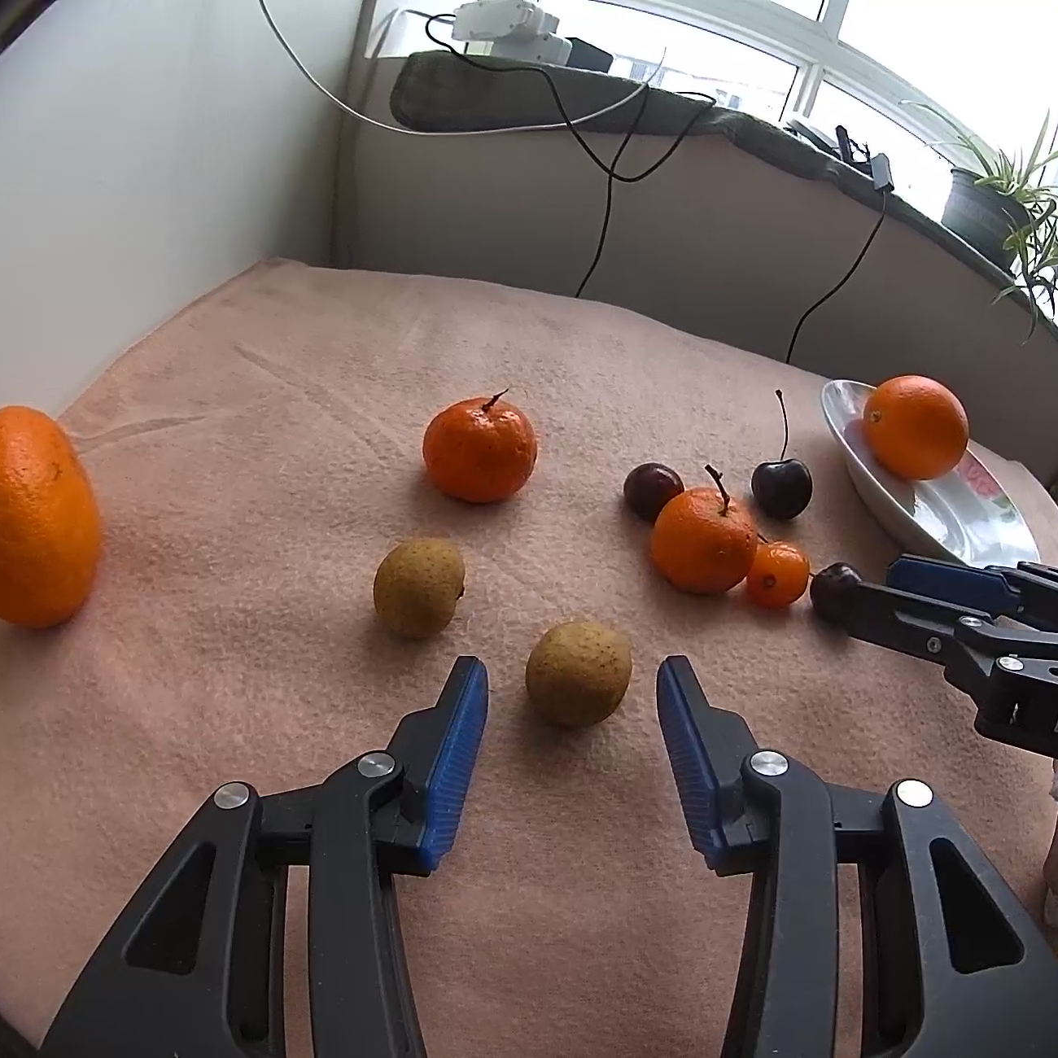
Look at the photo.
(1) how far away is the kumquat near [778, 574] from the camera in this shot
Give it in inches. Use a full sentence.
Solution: The depth of the kumquat near [778, 574] is 6.6 inches.
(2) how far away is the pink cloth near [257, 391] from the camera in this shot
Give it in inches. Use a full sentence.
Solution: The depth of the pink cloth near [257, 391] is 7.6 inches.
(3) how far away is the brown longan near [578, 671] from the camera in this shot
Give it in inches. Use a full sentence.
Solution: The depth of the brown longan near [578, 671] is 4.6 inches.
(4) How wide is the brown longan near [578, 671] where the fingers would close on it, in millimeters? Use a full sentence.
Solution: The estimated width of the brown longan near [578, 671] is 26 millimeters.
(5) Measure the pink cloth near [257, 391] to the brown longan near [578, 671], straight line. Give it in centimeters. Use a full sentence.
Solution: The pink cloth near [257, 391] and the brown longan near [578, 671] are 19.6 centimeters apart.
